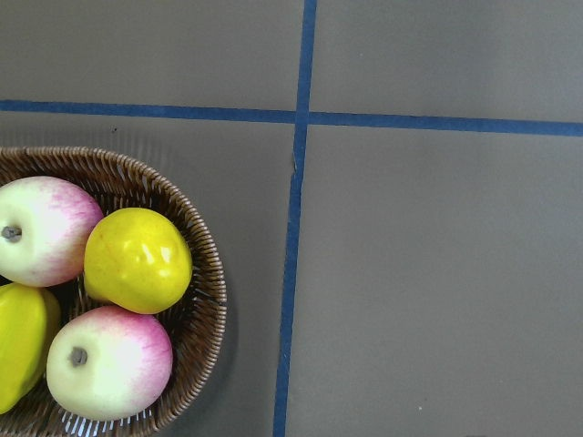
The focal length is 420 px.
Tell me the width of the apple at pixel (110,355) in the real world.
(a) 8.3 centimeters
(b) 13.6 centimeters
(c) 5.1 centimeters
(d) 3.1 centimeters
a
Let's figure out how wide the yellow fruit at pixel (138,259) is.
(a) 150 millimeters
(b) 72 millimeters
b
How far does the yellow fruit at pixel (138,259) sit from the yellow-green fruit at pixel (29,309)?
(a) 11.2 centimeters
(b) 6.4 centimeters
a
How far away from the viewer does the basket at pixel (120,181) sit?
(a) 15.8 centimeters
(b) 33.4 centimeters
b
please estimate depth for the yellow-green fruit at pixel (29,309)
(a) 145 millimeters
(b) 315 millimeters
b
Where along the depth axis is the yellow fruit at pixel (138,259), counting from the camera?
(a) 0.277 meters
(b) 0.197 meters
a
